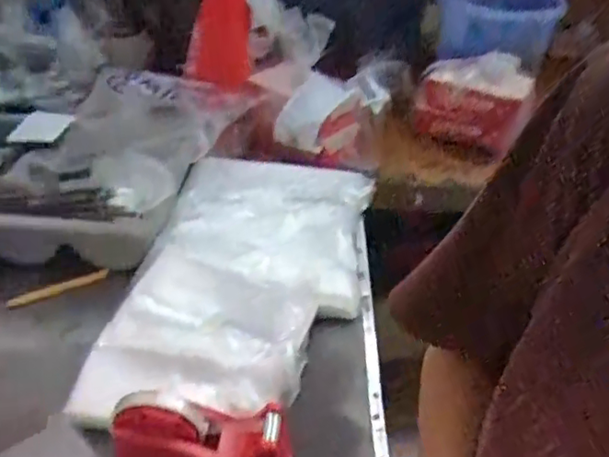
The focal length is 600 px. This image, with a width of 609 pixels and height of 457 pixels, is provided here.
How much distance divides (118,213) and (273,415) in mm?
361

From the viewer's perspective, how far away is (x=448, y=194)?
105.9 centimetres

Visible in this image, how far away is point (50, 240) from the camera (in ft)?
2.500

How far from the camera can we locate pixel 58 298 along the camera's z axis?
74.6 cm

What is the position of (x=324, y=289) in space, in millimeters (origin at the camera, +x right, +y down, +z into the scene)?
(25, 76, 746)

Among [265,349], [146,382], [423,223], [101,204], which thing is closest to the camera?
[146,382]

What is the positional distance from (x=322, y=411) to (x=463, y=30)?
95.6cm

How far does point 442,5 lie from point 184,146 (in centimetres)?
67.4

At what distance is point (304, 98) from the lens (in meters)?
0.943

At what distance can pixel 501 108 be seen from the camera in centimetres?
107.2

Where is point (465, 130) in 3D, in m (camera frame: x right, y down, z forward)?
(0.288, -0.176, 1.076)

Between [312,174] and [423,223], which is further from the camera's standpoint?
[423,223]

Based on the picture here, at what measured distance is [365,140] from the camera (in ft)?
3.344

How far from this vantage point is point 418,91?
3.491 ft

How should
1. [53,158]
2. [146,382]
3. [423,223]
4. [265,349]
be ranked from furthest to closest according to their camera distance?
[423,223] → [53,158] → [265,349] → [146,382]

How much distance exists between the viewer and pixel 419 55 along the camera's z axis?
1.205 meters

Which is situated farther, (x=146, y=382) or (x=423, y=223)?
(x=423, y=223)

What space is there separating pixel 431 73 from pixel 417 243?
11.90 inches

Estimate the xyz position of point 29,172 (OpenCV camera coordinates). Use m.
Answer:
(-0.383, -0.078, 0.837)

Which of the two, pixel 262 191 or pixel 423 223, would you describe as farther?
pixel 423 223

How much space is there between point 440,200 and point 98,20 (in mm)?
768

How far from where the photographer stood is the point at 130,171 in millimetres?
849

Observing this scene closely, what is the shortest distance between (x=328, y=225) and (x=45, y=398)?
0.423 m
